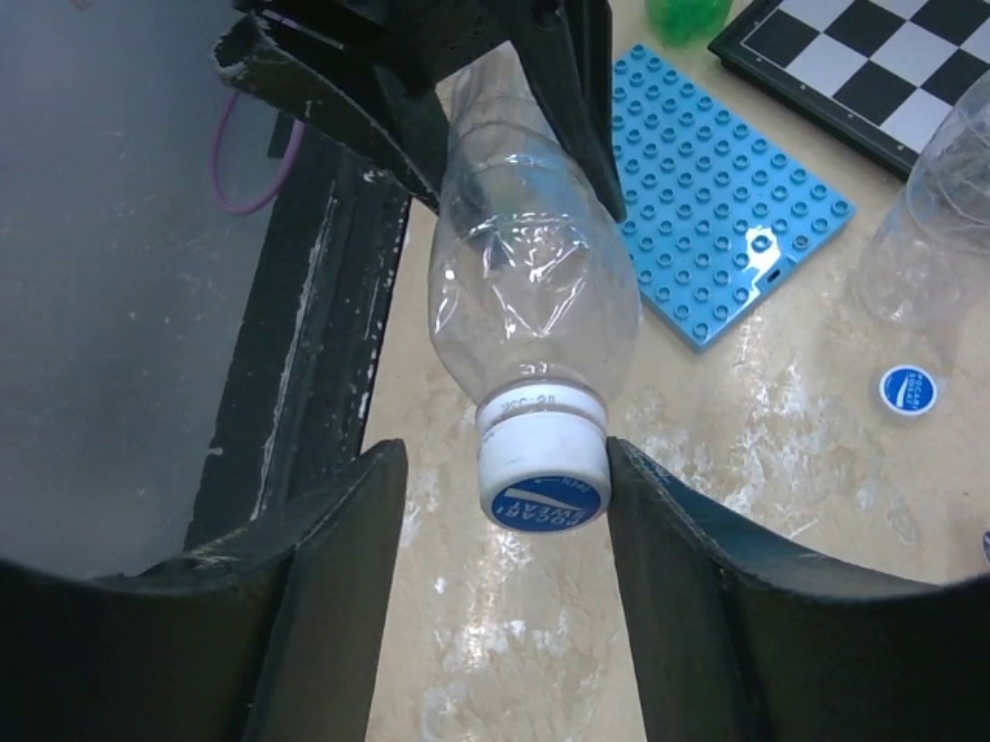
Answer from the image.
[request] Someone ordered these by distance from the lens, farthest first: the bottle at pixel (534, 294), then the blue baseplate at pixel (727, 212). Is that wrong or correct?
[reply] wrong
[request] If the camera may only move in a straight line, which of the bottle at pixel (534, 294) or the blue baseplate at pixel (727, 212) is the shorter trip to bump?
[reply] the bottle
[request] Is the blue baseplate at pixel (727, 212) closer to the left or right edge of the photo?
[reply] right
[request] For a person standing opposite the camera and facing it, which side of the bottle at pixel (534, 294) is the blue baseplate at pixel (727, 212) on from their point of view, right or left?
[reply] left
